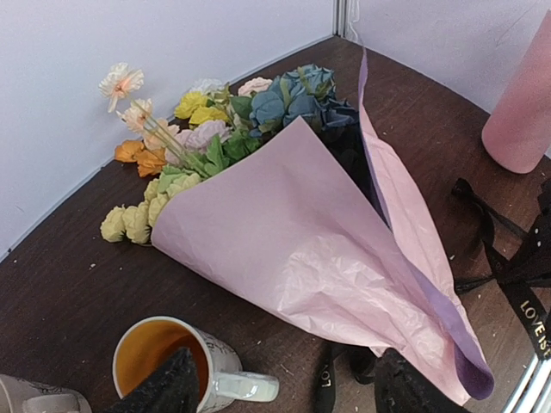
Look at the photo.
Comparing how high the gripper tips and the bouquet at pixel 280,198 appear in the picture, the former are lower.
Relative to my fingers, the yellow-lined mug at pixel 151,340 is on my left.
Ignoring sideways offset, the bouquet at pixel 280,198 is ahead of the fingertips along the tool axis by 22 cm.
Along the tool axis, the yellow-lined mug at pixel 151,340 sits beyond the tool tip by 9 cm.
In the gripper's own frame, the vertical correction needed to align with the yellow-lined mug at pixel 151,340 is 11 cm down.
